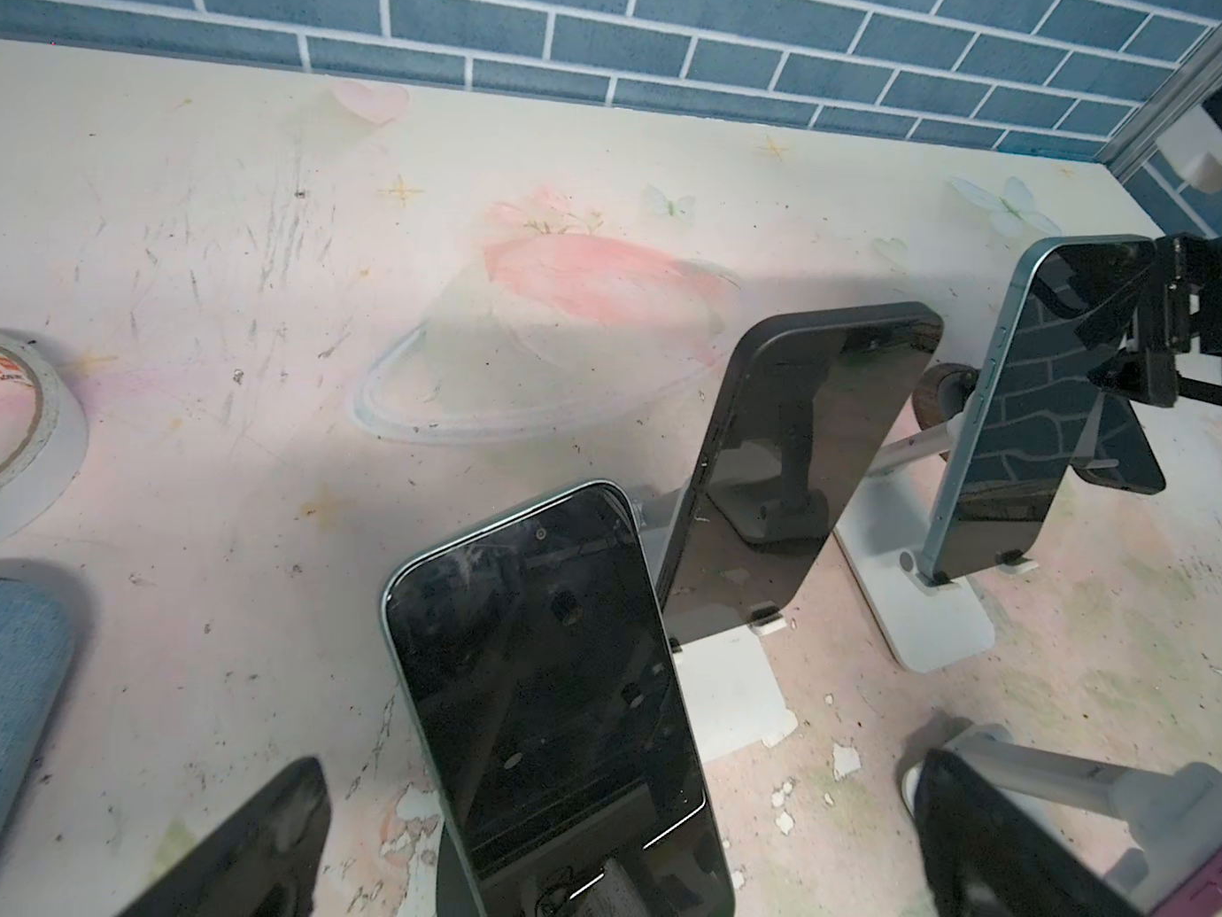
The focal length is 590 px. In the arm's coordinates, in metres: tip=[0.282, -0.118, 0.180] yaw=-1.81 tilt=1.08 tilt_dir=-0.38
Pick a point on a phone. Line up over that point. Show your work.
Phone: pixel (519, 619)
Where the gripper would land: (539, 817)
Offset right in the picture: about -0.011 m
Offset up in the picture: about 0.038 m
Picture right, in the arm's axes = (cos(yaw), sin(yaw)) = (cos(-1.81), sin(-1.81)) = (-0.237, -0.972)
Picture up, in the arm's axes = (-sin(yaw), cos(yaw)) = (0.972, -0.237)
Move = offset right * picture right + offset up * picture up = -0.011 * (-0.237, -0.972) + 0.038 * (0.972, -0.237) = (0.040, 0.002) m
Goal = tip + move = (0.282, -0.118) + (0.040, 0.002) = (0.322, -0.116) m
Distance to move = sqrt(0.040^2 + 0.002^2) = 0.040 m
Lined up already (within 0.02 m)? 0.040 >= 0.02, so no
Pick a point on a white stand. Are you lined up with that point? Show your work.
White stand: pixel (932, 619)
Where the gripper would land: (539, 817)
Offset right in the picture: about 0.224 m
Offset up in the picture: about 0.093 m
Picture right, in the arm's axes = (cos(yaw), sin(yaw)) = (cos(-1.81), sin(-1.81)) = (-0.237, -0.972)
Picture up, in the arm's axes = (-sin(yaw), cos(yaw)) = (0.972, -0.237)
Move = offset right * picture right + offset up * picture up = 0.224 * (-0.237, -0.972) + 0.093 * (0.972, -0.237) = (0.037, -0.240) m
Goal = tip + move = (0.282, -0.118) + (0.037, -0.240) = (0.319, -0.358) m
Distance to move = sqrt(0.037^2 + (-0.240)^2) = 0.243 m
Lined up (within 0.02 m)? 0.243 >= 0.02, so no
